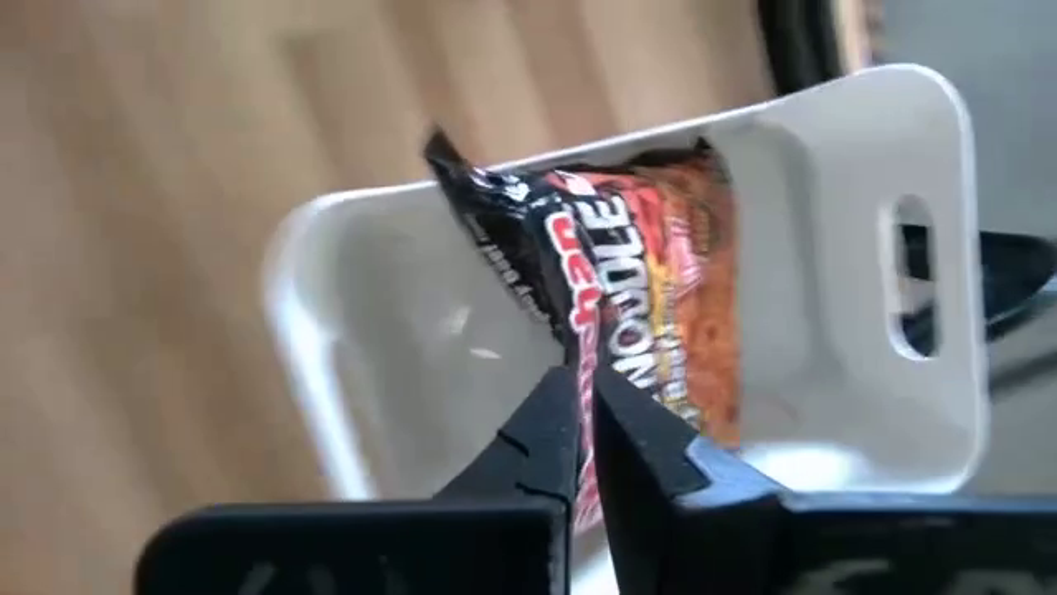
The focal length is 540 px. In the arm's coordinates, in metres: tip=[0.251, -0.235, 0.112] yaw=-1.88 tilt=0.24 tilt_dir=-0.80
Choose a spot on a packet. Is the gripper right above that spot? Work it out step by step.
Packet: at (606, 240)
Spot straight below the gripper: (565, 351)
Offset right in the picture ≈ 0.015 m
Offset up in the picture ≈ 0.028 m
Picture right, in the arm's axes = (cos(yaw), sin(yaw)) = (cos(-1.88), sin(-1.88)) = (-0.304, -0.953)
Picture up, in the arm's axes = (-sin(yaw), cos(yaw)) = (0.953, -0.304)
Move = offset right × picture right + offset up × picture up = 0.015 × (-0.304, -0.953) + 0.028 × (0.953, -0.304) = (0.022, -0.023) m
Target = tip + move = (0.251, -0.235) + (0.022, -0.023) = (0.273, -0.258) m
Distance to move = √(0.022² + (-0.023)²) = 0.032 m
Lined up (within 0.02 m)? 0.032 ≥ 0.02, so no
